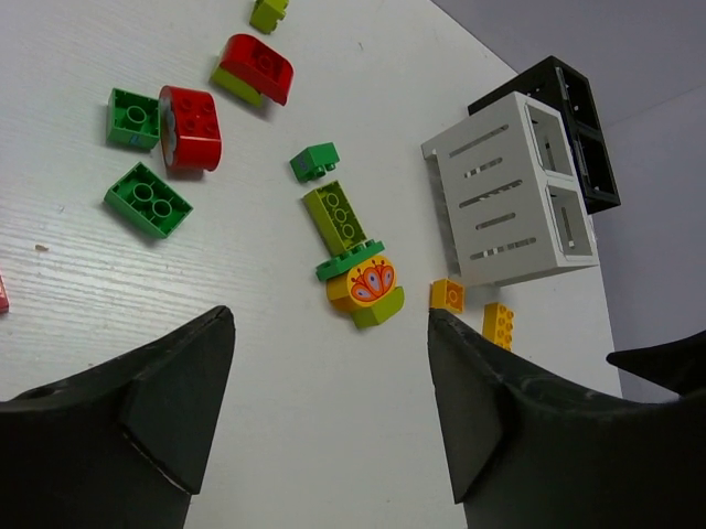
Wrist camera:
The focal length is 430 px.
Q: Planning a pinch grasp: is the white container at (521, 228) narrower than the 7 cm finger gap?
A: No.
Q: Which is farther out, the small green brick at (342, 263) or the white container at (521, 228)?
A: The white container.
